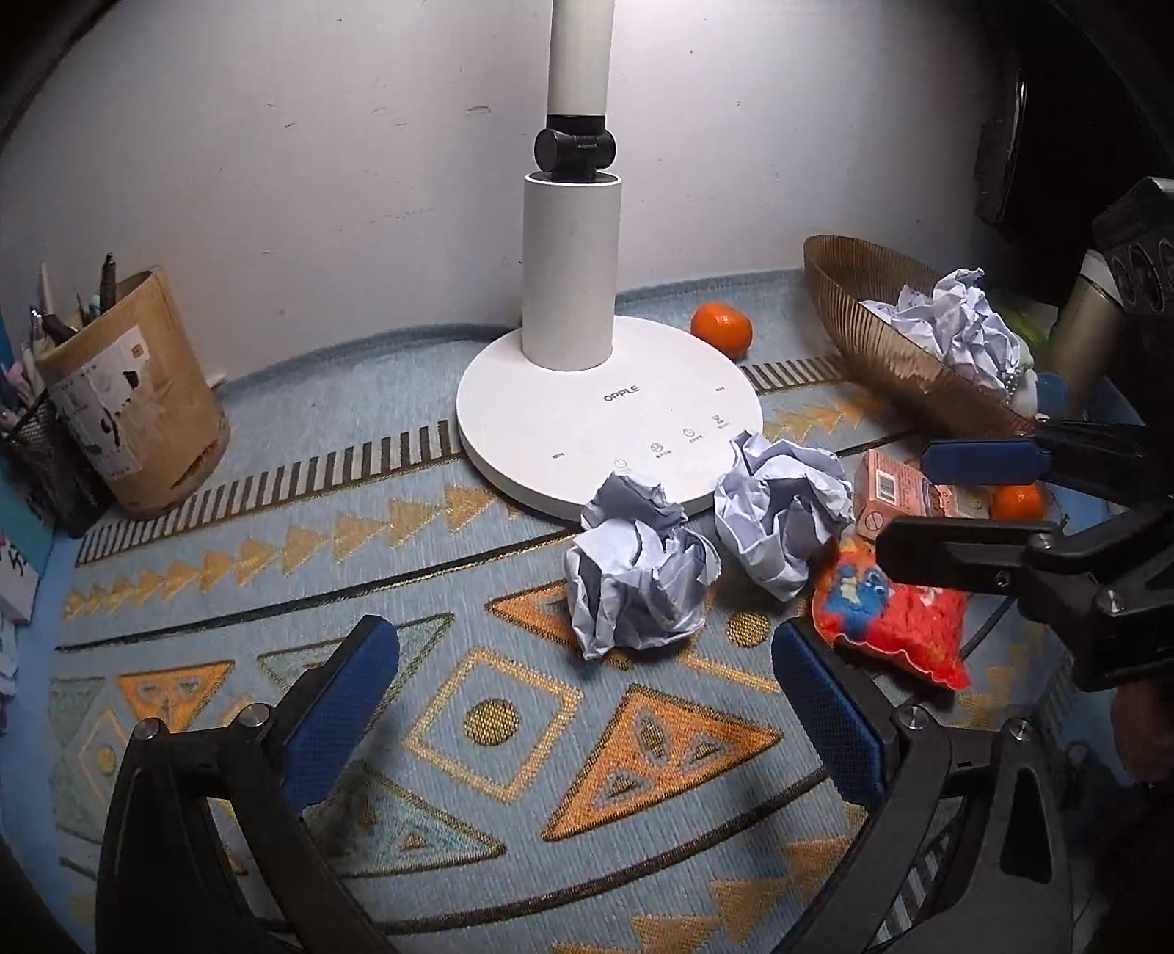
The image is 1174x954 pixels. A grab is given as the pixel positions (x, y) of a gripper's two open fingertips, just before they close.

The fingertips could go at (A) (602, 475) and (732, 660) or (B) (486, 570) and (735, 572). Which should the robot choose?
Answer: A

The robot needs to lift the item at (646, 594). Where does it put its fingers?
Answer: [[586, 479], [652, 694]]

